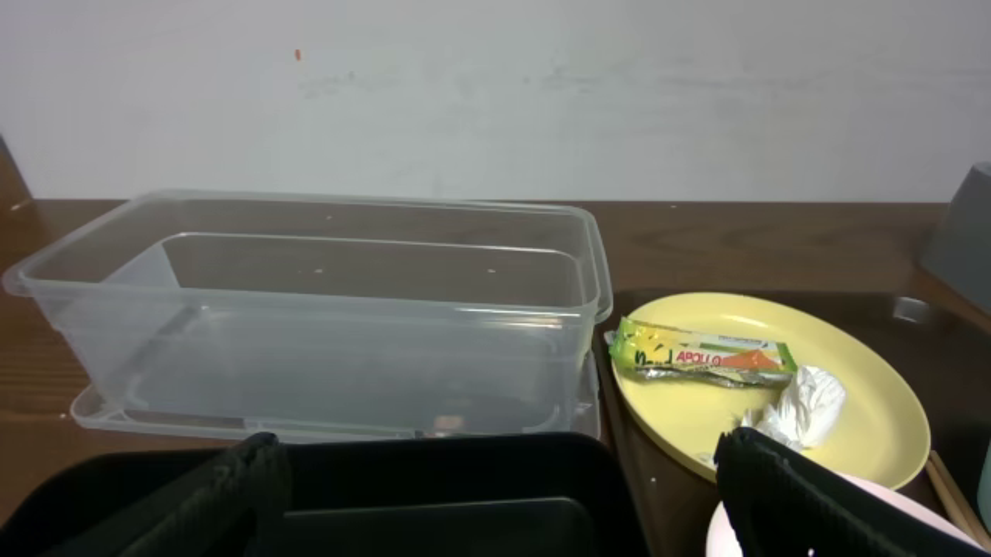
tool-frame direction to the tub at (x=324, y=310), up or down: Down.
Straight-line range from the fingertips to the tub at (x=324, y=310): 18cm.
